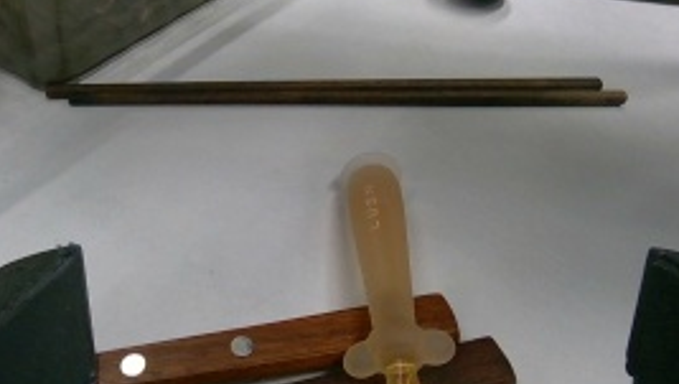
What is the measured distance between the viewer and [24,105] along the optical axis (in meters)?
0.21

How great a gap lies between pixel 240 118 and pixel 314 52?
0.06m

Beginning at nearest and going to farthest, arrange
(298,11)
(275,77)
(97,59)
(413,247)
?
(413,247)
(97,59)
(275,77)
(298,11)

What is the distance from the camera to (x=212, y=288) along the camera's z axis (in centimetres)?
16.3

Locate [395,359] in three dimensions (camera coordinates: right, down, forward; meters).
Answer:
(0.014, 0.041, 0.133)

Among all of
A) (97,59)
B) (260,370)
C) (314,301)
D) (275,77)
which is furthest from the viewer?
(275,77)

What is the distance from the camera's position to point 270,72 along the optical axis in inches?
9.87

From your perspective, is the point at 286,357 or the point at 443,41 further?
the point at 443,41

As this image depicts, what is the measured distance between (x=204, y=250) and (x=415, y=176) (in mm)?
87

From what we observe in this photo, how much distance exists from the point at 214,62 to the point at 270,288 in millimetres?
125

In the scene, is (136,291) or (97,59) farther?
(97,59)

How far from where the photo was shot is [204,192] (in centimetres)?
19.1

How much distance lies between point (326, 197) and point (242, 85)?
68 mm

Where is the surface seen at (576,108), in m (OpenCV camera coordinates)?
(0.111, -0.039, 0.269)

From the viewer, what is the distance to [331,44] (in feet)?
0.90

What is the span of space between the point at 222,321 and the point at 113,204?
5.9 cm

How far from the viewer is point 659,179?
0.785 ft

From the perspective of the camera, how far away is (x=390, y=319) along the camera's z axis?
0.466ft

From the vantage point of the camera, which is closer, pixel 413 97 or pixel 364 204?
pixel 364 204

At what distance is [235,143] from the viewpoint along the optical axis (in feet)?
0.70

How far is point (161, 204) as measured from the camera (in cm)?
18.4

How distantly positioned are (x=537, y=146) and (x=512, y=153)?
15 mm

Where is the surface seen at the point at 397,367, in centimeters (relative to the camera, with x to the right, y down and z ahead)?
(1.4, 4.2, 13.1)
